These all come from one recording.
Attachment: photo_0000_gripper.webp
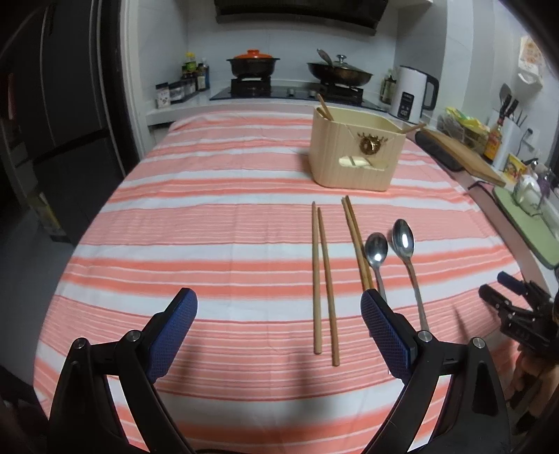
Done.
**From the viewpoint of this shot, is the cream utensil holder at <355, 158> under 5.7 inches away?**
no

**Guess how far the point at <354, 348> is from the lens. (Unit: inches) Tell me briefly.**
Roughly 7.2 inches from the viewpoint.

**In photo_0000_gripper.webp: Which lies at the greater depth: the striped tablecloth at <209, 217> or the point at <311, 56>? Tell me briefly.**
The point at <311, 56> sits farther back.

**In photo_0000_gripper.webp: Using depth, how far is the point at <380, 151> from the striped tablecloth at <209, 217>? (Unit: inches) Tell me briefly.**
Looks like 11.9 inches.

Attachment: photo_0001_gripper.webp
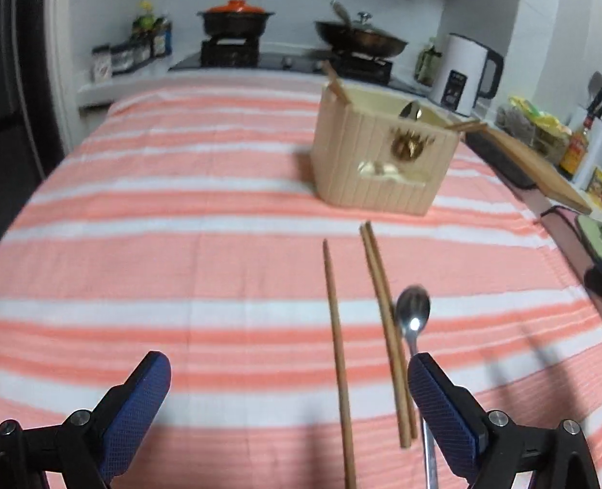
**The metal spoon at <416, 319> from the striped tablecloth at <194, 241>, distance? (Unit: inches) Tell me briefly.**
It's about 8.5 inches.

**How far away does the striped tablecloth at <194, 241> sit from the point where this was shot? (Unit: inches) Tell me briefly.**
It's roughly 11.0 inches from the lens.

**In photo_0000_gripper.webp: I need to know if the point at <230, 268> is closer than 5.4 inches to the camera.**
no

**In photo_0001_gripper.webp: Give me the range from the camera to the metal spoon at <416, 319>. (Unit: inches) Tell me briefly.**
I'd say 9.0 inches.

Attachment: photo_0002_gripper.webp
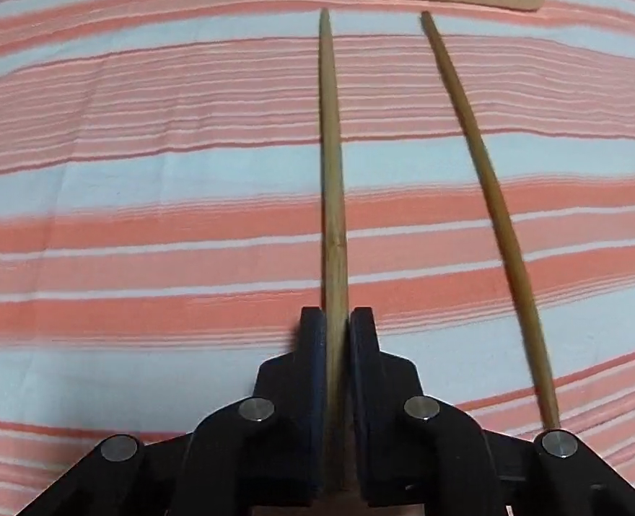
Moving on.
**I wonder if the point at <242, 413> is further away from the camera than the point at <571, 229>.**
no

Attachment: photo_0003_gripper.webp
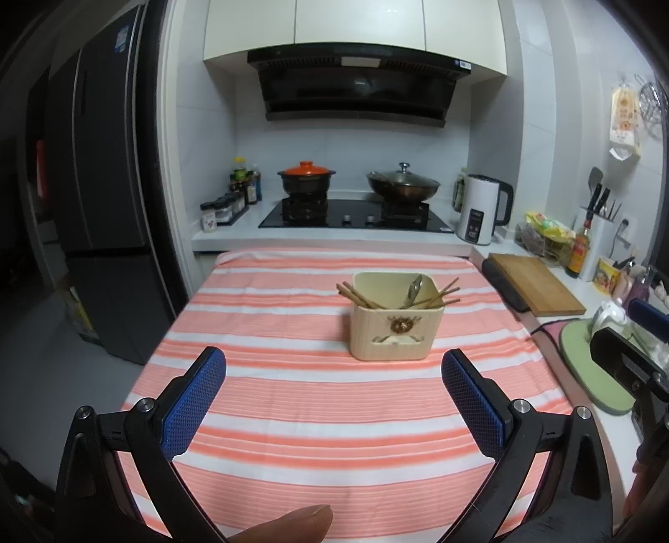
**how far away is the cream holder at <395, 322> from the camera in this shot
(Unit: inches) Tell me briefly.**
16.3 inches.

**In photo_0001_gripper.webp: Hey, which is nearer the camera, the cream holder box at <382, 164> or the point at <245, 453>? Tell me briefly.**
The point at <245, 453>.

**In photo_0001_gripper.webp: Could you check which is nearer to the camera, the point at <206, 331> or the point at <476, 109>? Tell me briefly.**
That's the point at <206, 331>.

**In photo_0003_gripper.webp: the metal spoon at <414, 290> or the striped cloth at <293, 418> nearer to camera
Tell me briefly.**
The striped cloth, it seems.

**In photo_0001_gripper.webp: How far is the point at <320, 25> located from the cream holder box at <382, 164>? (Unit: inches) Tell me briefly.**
My estimate is 30.4 inches.

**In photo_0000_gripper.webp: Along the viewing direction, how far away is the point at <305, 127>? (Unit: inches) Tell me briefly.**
Estimated at 24.0 inches.

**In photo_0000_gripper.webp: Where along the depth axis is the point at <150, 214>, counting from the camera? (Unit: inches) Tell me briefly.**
Somewhere near 12.3 inches.

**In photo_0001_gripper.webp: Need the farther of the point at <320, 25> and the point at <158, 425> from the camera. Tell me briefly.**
The point at <320, 25>, by depth.

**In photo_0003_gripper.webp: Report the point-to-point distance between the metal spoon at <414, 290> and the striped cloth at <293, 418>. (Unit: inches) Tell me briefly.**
Close to 12.9 inches.

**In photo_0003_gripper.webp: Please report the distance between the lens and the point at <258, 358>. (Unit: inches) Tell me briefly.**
Estimated at 18.3 inches.

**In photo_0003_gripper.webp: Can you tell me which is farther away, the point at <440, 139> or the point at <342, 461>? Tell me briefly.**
Probably the point at <440, 139>.

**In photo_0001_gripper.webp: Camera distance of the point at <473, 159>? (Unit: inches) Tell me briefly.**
Maybe 23.1 inches.

